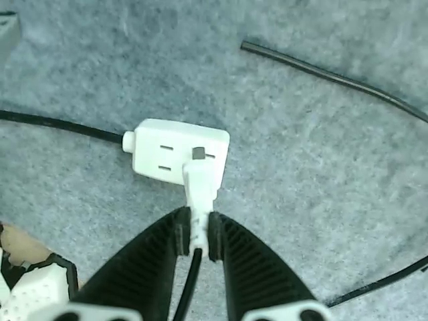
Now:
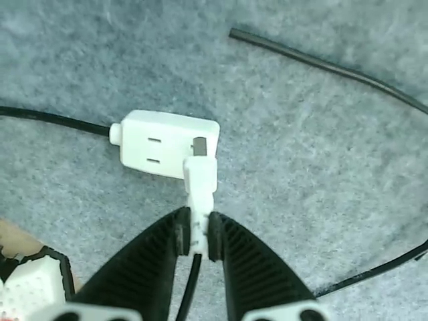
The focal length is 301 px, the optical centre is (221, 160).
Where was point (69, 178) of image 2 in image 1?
[80, 185]
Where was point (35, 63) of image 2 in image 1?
[52, 72]
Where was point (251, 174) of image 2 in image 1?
[259, 183]
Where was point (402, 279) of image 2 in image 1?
[409, 291]
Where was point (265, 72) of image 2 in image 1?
[274, 83]
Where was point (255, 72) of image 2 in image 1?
[265, 83]
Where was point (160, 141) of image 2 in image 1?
[171, 149]
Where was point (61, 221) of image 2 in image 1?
[70, 227]
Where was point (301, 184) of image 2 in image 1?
[308, 194]
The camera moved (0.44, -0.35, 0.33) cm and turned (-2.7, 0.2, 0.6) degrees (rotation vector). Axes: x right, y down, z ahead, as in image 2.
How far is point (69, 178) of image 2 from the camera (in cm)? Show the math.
Match in image 1: (80, 185)
Lens distortion: small
Corrected for the turn = (80, 185) rotated by (2.7, -0.2, -0.6) degrees = (79, 172)
Shift in x = 79 - 69 = 10 px
Pixels from centre = 79 - 221 = -142 px
Depth = (focal length × move right - pixels from centre × move ahead) / shift = (301 × 0.44 - (-142) × 0.33) / 10 = (132.44 - (-46.86)) / 10 = 179.3 / 10 = 17.9 cm
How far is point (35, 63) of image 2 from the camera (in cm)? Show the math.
Match in image 1: (52, 72)
Lens distortion: small
Corrected for the turn = (52, 72) rotated by (2.7, -0.2, -0.6) degrees = (47, 58)
Shift in x = 47 - 35 = 12 px
Pixels from centre = 47 - 221 = -174 px
Depth = (focal length × move right - pixels from centre × move ahead) / shift = (301 × 0.44 - (-174) × 0.33) / 12 = (132.44 - (-57.42)) / 12 = 189.86 / 12 = 15.8 cm
